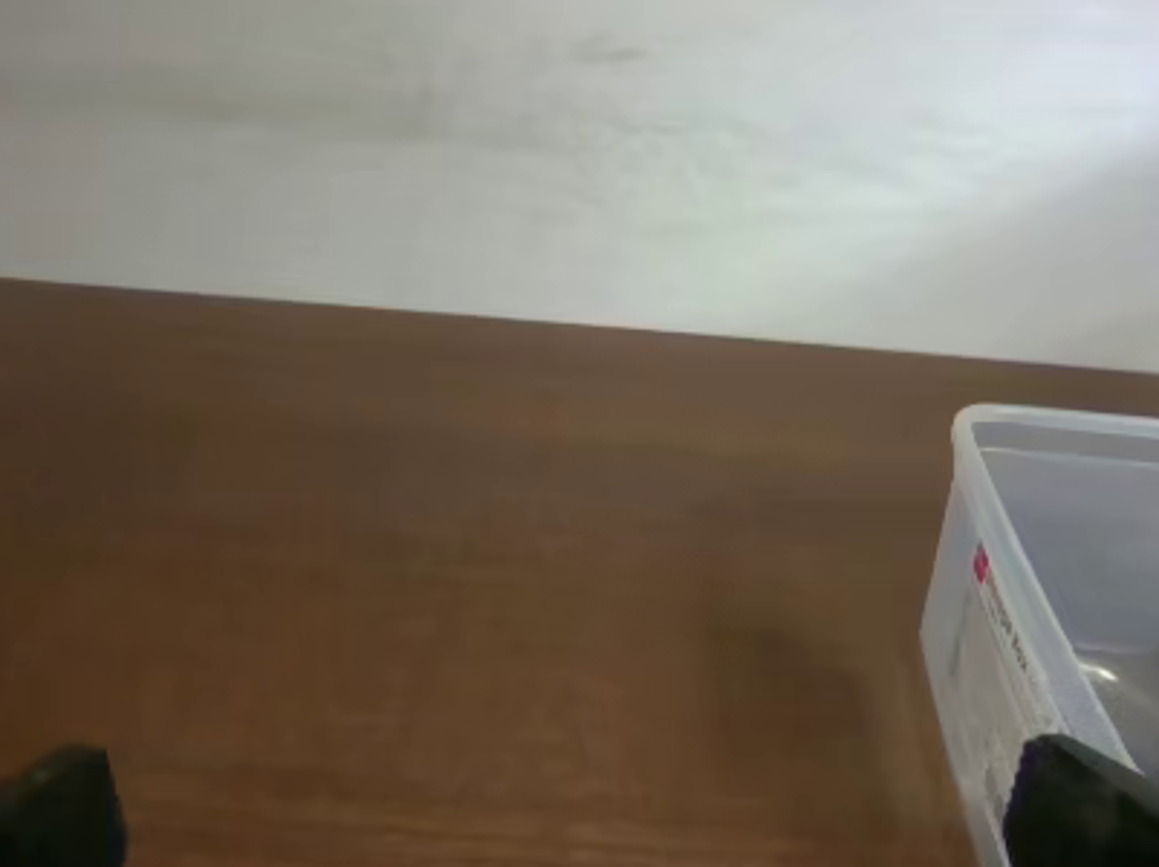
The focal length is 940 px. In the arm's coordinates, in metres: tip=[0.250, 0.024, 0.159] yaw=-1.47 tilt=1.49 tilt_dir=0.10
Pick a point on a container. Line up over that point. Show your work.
Container: at (1151, 538)
Spot straight below the gripper: below the picture
Gap right in the picture ≈ 0.220 m
Gap up in the picture ≈ 0.218 m
Picture right, in the arm's axes = (cos(yaw), sin(yaw)) = (cos(-1.47), sin(-1.47)) = (0.101, -0.995)
Picture up, in the arm's axes = (-sin(yaw), cos(yaw)) = (0.995, 0.101)
Move = gap right × picture right + gap up × picture up = 0.220 × (0.101, -0.995) + 0.218 × (0.995, 0.101) = (0.239, -0.197) m
Target = tip + move = (0.250, 0.024) + (0.239, -0.197) = (0.489, -0.173) m
Distance to move = √(0.239² + (-0.197)²) = 0.310 m
Already lined up (within 0.02 m)? 0.310 ≥ 0.02, so no
